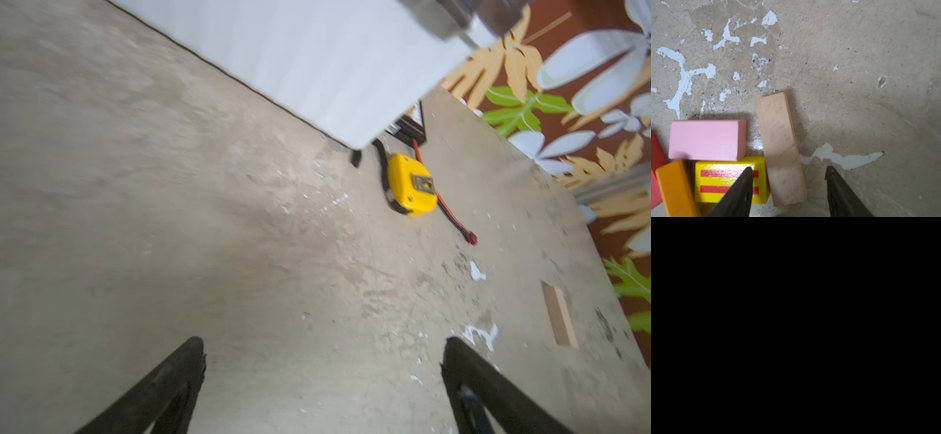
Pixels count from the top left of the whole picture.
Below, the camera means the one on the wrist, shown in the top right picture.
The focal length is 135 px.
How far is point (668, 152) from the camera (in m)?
0.128
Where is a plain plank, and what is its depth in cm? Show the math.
Pixel: (779, 145)
Opposite edges: (763, 152), (797, 146)
Apparent span = sqrt((797 - 763)^2 + (152 - 146)^2) = 35 px
Real span: about 2.7 cm
Depth = focal length * real span / apparent span = 135 * 2.7 / 35 = 10.4 cm
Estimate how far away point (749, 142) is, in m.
0.120
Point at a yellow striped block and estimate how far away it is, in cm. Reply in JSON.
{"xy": [722, 178], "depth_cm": 10.5}
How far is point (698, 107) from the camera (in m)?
0.128
